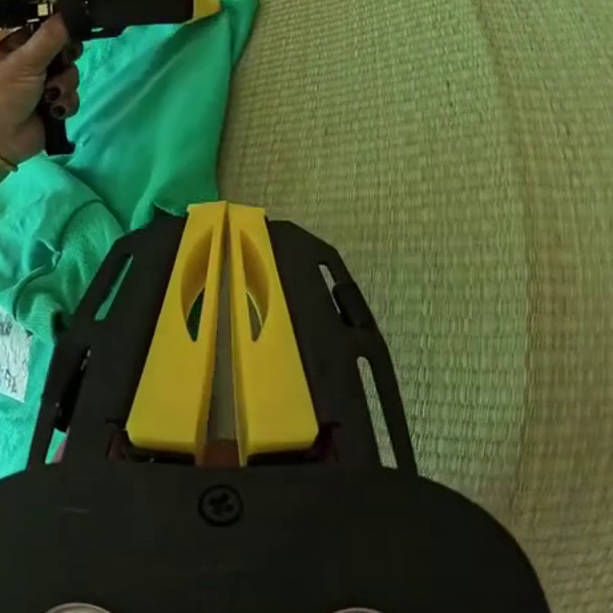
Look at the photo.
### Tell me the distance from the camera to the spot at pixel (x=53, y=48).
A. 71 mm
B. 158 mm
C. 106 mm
B.

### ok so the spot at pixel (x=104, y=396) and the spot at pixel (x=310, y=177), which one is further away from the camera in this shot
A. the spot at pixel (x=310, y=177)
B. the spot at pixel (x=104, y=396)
A.

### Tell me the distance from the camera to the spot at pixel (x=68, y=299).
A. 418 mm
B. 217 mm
B.

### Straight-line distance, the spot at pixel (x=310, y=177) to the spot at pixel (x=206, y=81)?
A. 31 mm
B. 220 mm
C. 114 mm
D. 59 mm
C.

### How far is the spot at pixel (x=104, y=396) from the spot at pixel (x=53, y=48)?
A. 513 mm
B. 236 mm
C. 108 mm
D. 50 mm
B.

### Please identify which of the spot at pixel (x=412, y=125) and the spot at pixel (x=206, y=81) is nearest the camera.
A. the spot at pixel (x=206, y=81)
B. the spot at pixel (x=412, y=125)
B.

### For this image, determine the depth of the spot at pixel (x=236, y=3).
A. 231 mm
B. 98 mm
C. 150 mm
A.

